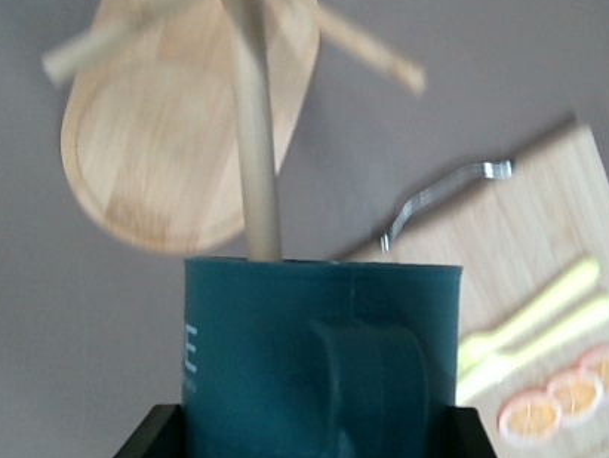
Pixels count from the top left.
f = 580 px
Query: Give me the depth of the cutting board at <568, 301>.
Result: About 457mm.
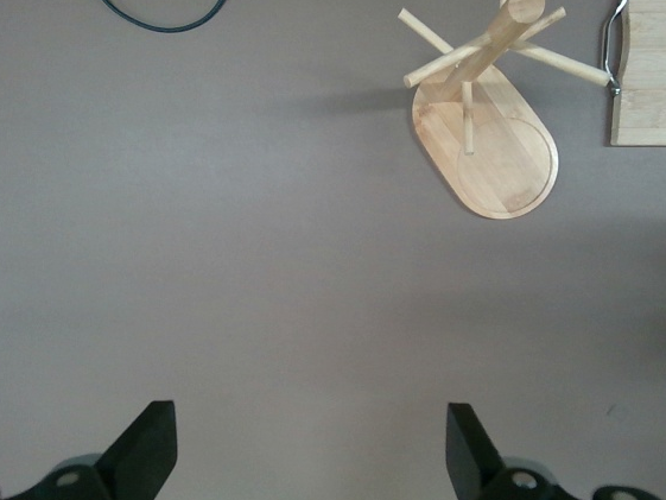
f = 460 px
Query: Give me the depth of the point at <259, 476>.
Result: About 673mm.
